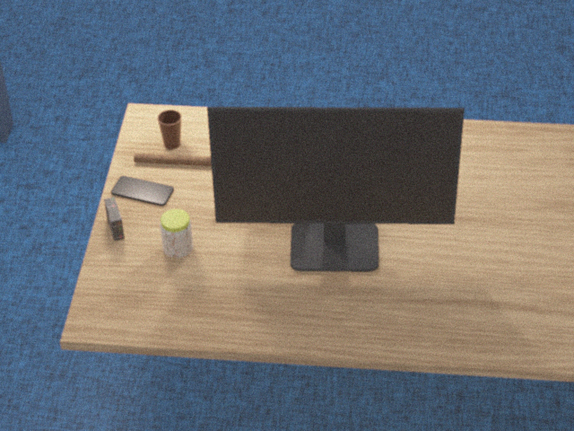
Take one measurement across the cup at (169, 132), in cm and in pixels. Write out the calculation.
Actual span: about 10.4 cm
Edges: (169, 109), (169, 148)
Span in the image = 148 - 109 = 39 px
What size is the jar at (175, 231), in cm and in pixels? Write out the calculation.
Actual span: about 11.9 cm
Edges: (174, 209), (178, 256)
Span in the image = sqrt((178 - 174)^2 + (256 - 209)^2) = 47 px
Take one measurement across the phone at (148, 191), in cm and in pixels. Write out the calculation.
Actual span: about 15.3 cm
Edges: (115, 184), (169, 196)
Span in the image = sqrt((169 - 115)^2 + (196 - 184)^2) = 55 px
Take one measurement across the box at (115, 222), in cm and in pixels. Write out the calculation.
Actual span: about 10.7 cm
Edges: (108, 198), (120, 239)
Span in the image = sqrt((120 - 108)^2 + (239 - 198)^2) = 43 px
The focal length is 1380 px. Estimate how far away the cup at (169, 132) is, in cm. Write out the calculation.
Distance from the camera = focal length * actual span / span in the image = 1380 * 10.4 / 39 = 368.0 cm
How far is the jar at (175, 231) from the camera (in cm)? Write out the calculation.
Distance from the camera = focal length * actual span / span in the image = 1380 * 11.9 / 47 = 349.4 cm
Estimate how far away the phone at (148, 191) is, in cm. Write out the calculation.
Distance from the camera = focal length * actual span / span in the image = 1380 * 15.3 / 55 = 383.9 cm
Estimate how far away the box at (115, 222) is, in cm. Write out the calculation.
Distance from the camera = focal length * actual span / span in the image = 1380 * 10.7 / 43 = 343.4 cm
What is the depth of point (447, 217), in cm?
337.1
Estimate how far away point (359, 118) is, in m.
3.16
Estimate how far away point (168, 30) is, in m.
5.45
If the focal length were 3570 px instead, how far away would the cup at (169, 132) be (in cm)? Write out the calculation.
Distance from the camera = focal length * actual span / span in the image = 3570 * 10.4 / 39 = 952.0 cm
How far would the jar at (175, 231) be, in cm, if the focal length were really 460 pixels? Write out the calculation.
Distance from the camera = focal length * actual span / span in the image = 460 * 11.9 / 47 = 116.5 cm
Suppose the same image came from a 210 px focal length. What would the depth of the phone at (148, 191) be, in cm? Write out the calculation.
Distance from the camera = focal length * actual span / span in the image = 210 * 15.3 / 55 = 58.4 cm
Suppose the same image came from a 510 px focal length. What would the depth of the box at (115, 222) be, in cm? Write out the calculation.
Distance from the camera = focal length * actual span / span in the image = 510 * 10.7 / 43 = 126.9 cm
